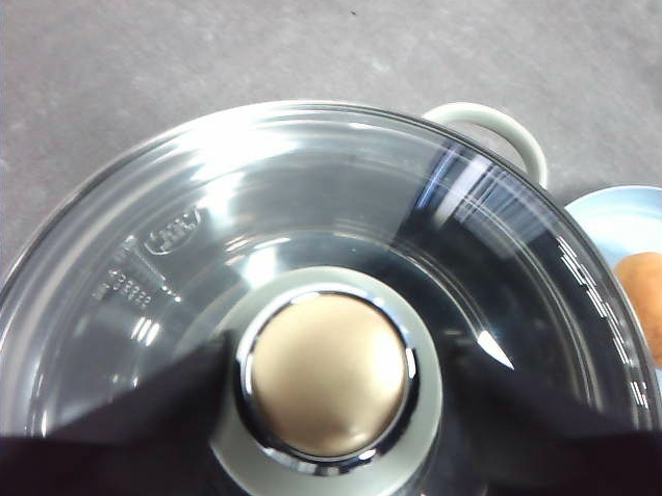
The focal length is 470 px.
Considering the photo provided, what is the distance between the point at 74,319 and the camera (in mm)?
188

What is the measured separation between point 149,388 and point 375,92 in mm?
336

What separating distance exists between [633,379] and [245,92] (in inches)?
12.73

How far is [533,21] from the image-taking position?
42.0 cm

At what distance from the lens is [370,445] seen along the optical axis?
114mm

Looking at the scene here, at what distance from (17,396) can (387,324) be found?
0.458ft

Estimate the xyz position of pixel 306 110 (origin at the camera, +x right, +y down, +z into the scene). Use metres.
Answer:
(-0.011, -0.061, 0.210)

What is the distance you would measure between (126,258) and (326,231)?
3.62 inches

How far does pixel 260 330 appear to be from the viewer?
121mm

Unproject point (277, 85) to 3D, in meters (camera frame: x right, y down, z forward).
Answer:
(-0.043, -0.131, 0.384)

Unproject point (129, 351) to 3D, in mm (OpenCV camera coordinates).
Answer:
(-89, 46, 210)

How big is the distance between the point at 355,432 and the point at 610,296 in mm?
134

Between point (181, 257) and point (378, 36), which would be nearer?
point (181, 257)

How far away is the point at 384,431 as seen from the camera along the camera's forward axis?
115mm

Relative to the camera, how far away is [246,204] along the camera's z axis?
22.1 cm

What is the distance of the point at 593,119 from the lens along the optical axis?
0.384 metres

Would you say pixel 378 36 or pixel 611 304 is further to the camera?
pixel 378 36

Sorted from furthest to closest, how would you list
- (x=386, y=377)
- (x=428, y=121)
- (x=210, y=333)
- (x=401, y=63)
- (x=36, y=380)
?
(x=401, y=63) > (x=210, y=333) > (x=428, y=121) > (x=36, y=380) > (x=386, y=377)

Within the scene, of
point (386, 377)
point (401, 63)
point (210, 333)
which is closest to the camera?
point (386, 377)

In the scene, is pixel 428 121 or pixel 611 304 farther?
pixel 428 121

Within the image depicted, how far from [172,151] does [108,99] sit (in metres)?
0.214

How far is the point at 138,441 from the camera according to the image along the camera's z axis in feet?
0.271

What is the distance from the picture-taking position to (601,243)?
338 millimetres
